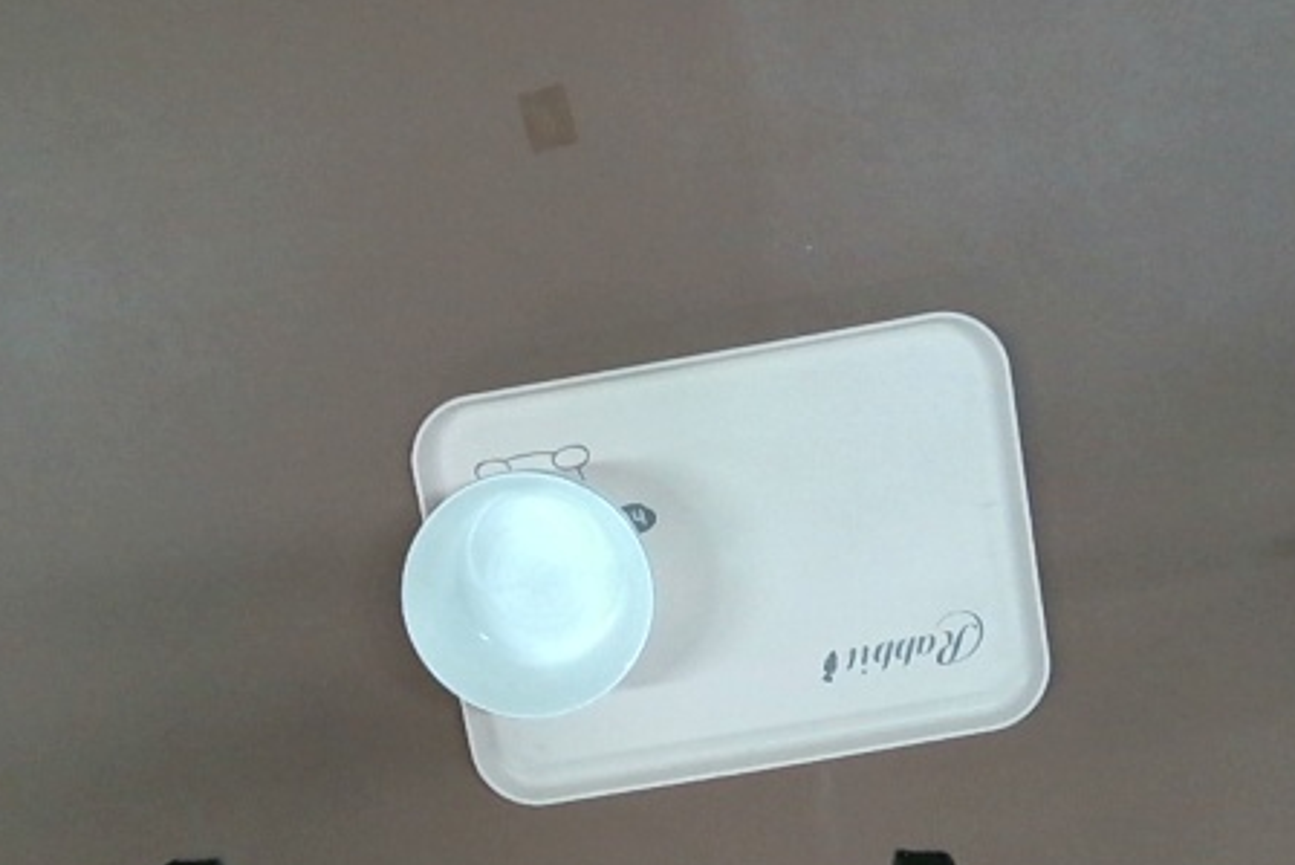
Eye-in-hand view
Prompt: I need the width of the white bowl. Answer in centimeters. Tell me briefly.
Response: The estimated width of the white bowl is 12 centimeters.

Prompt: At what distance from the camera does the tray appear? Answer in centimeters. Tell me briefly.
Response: The tray is at a depth of 58 centimeters.

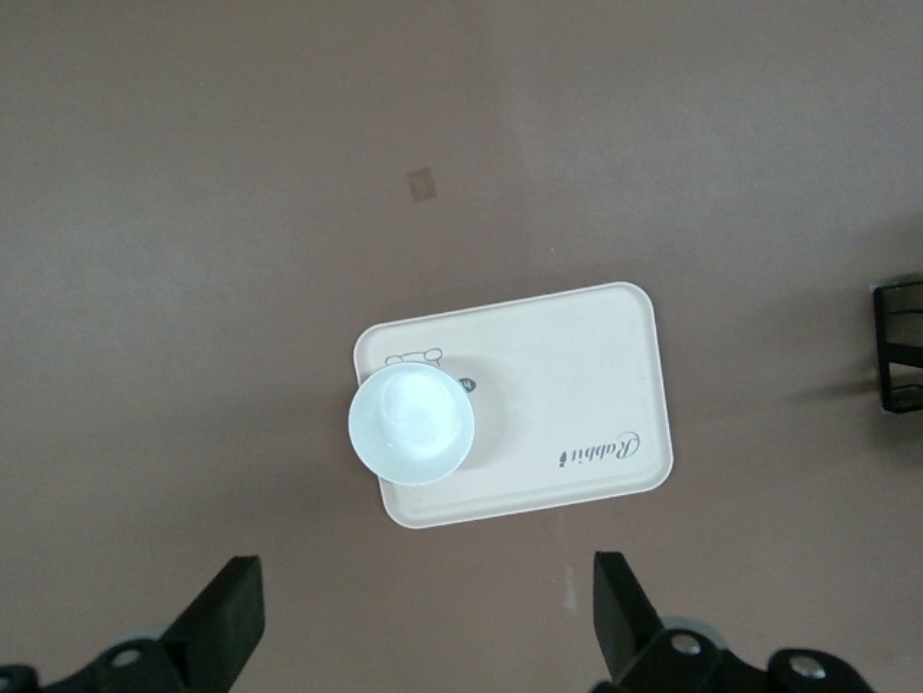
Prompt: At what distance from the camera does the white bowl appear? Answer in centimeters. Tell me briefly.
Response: The white bowl is at a depth of 57 centimeters.

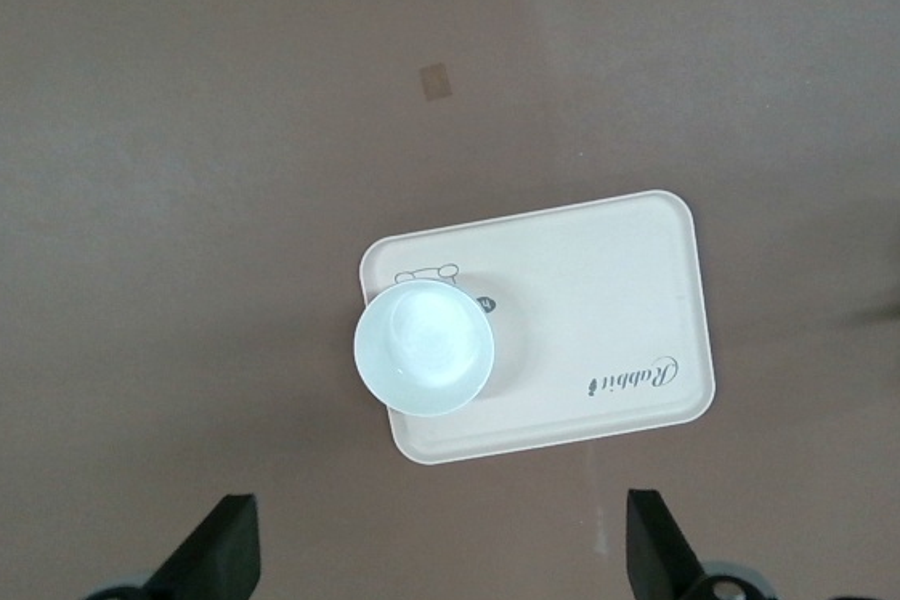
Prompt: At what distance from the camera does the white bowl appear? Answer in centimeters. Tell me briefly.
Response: The white bowl is at a depth of 57 centimeters.

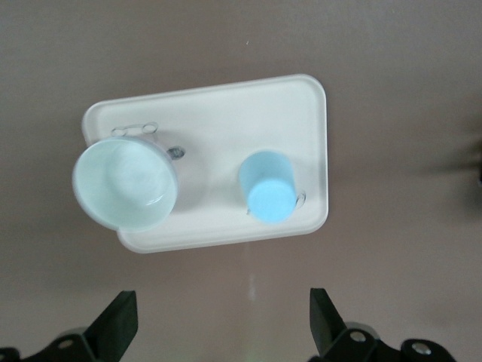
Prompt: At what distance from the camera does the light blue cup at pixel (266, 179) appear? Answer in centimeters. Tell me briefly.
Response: The light blue cup at pixel (266, 179) is at a depth of 32 centimeters.

